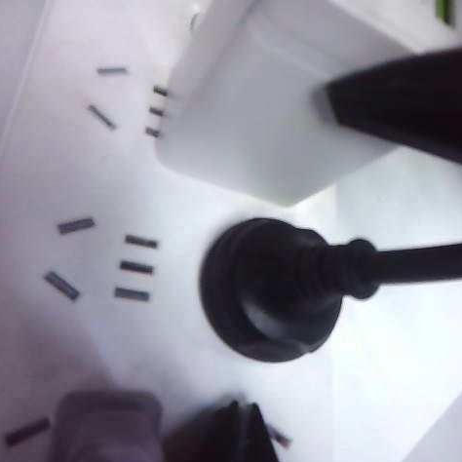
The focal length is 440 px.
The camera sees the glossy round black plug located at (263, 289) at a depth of 3.9 inches.
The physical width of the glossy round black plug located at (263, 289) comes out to 1.4 inches.
